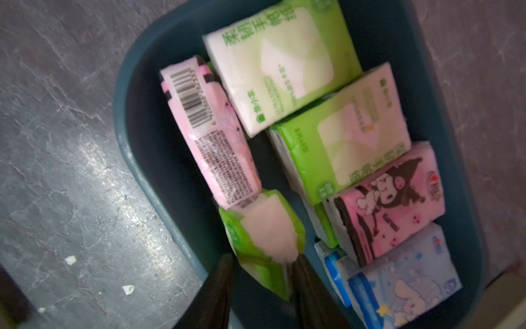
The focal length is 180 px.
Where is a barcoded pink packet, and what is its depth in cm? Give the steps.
Location: (200, 105)
Opposite edges: (186, 143), (237, 118)
Size in the image = √((237 − 186)² + (143 − 118)²) = 57 px
Physical size ≈ 3.0 cm
Depth = focal length × physical size ÷ size in the image = 180 × 3.0 ÷ 57 = 9.5 cm
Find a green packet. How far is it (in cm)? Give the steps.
Location: (337, 141)
Opposite edges: (325, 100), (368, 175)
Size in the image = √((368 − 325)² + (175 − 100)²) = 86 px
Physical size ≈ 5.1 cm
Depth = focal length × physical size ÷ size in the image = 180 × 5.1 ÷ 86 = 10.7 cm
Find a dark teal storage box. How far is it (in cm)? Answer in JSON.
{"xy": [382, 24], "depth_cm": 10.8}
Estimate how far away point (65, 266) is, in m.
0.144
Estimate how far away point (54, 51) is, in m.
0.129
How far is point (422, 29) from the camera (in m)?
0.172
